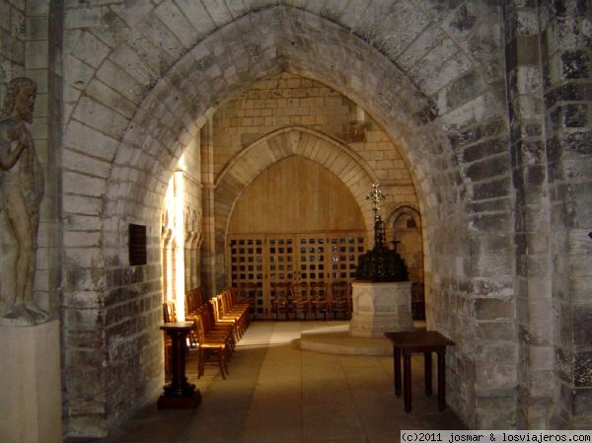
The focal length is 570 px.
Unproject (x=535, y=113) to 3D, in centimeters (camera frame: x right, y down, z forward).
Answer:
(174, -78, 417)

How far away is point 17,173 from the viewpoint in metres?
3.97

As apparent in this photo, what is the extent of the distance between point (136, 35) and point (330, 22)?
5.27ft

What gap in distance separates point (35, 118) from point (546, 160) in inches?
153

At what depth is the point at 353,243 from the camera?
12320 mm

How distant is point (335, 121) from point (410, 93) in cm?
712

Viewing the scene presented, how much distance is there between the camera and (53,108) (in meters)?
4.57

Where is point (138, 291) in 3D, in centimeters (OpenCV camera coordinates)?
(-155, 69, 564)

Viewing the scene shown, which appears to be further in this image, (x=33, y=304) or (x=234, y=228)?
(x=234, y=228)

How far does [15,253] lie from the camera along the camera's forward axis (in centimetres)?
398

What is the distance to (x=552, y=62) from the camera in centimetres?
403

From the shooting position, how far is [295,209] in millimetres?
12422

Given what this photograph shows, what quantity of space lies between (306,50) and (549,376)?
3.60 metres

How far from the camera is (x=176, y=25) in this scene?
4789 millimetres

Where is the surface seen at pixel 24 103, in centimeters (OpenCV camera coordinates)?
(-191, -83, 402)

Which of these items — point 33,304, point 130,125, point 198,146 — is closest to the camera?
point 33,304

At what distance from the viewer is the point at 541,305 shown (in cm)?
415

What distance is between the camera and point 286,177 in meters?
12.4

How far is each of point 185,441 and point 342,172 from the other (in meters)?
8.26

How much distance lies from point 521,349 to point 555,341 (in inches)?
11.2

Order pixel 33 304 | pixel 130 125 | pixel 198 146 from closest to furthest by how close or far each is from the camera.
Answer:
pixel 33 304, pixel 130 125, pixel 198 146

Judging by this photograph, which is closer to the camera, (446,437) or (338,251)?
(446,437)

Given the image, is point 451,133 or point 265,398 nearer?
point 451,133
